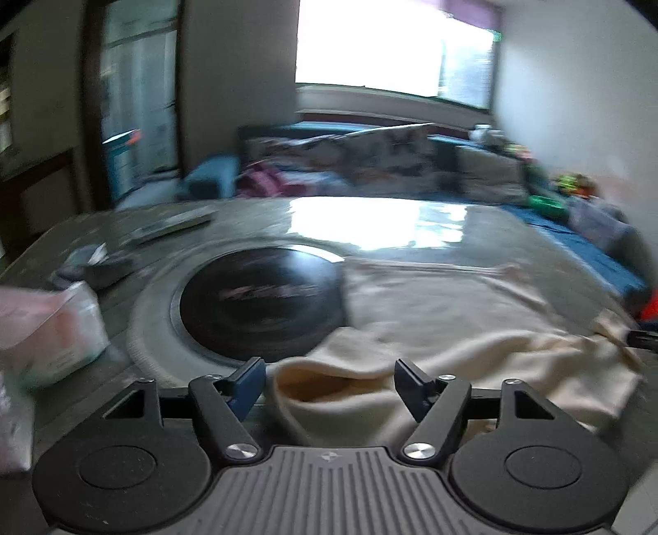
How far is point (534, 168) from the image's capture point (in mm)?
2025

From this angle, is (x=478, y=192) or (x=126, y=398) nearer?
(x=126, y=398)

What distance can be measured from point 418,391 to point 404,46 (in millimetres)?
3145

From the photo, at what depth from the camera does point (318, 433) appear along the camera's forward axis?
0.180 metres

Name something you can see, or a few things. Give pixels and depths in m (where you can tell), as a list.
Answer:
- black round disc (259,301): 0.359 m
- cream garment (452,321): 0.334 m
- grey table (370,222): 0.562 m
- soft plastic-wrapped pack (54,329)

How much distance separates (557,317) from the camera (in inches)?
14.00

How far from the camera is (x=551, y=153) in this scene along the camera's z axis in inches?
75.38

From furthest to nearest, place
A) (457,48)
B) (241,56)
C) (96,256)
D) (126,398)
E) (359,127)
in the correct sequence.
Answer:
(457,48), (359,127), (241,56), (96,256), (126,398)

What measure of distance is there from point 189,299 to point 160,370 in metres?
0.116

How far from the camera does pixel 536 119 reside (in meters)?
1.967

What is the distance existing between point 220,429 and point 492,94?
3612mm

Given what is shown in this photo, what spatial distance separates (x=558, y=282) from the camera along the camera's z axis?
0.439 meters

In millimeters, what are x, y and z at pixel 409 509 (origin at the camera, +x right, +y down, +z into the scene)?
(15, 42, 46)

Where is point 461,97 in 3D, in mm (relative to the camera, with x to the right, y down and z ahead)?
(1330, -1972, 2472)

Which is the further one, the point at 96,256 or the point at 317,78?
the point at 317,78

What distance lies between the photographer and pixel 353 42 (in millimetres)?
2075

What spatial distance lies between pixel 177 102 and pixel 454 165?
79.31 inches

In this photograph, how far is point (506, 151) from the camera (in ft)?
6.720
